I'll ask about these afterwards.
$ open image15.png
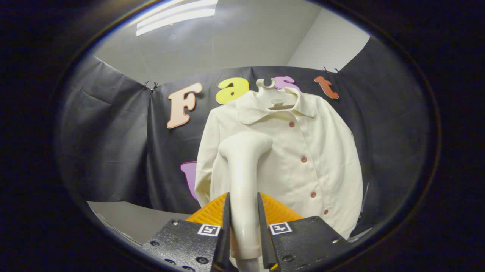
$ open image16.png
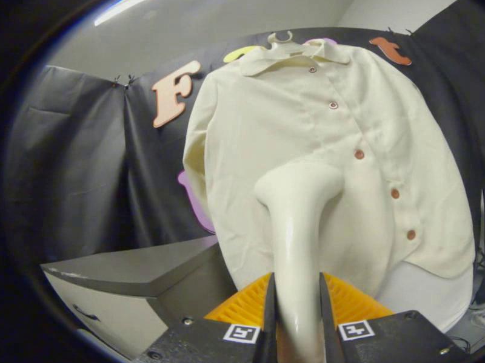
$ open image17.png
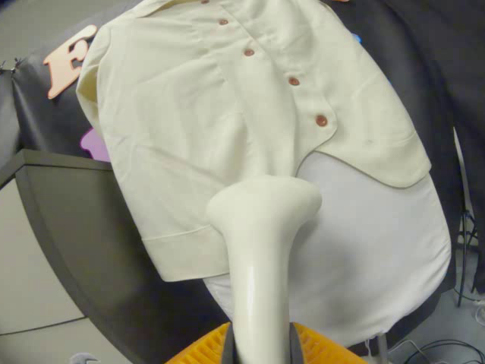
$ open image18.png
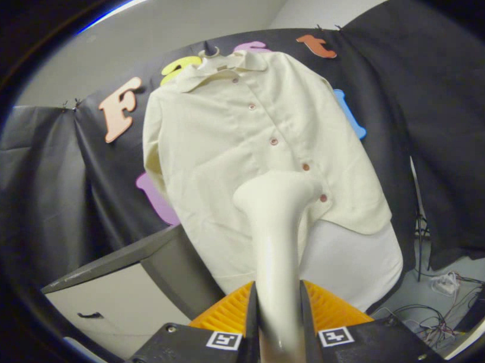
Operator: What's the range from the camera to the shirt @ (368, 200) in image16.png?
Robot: 22.7 centimeters
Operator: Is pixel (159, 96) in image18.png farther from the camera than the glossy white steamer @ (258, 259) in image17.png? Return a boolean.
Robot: true
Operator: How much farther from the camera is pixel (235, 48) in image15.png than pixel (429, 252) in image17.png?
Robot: 124.8 centimeters
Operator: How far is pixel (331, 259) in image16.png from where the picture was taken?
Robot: 21.9 centimeters
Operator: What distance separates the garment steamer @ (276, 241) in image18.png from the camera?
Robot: 13.2 centimeters
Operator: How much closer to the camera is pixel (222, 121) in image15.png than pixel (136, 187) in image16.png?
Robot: 42.0 centimeters
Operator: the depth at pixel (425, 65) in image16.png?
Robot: 49.7 centimeters
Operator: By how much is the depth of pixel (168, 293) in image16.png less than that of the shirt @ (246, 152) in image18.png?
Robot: 22.1 centimeters
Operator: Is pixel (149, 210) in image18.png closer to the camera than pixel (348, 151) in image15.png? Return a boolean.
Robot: false
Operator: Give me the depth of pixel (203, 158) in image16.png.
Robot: 30.5 centimeters
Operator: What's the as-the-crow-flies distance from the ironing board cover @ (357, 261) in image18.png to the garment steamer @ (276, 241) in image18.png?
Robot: 29.9 centimeters
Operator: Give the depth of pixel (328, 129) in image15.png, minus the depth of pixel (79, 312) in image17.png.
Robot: 14.8 centimeters
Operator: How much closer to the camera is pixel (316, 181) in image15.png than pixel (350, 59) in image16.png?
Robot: 6.2 centimeters
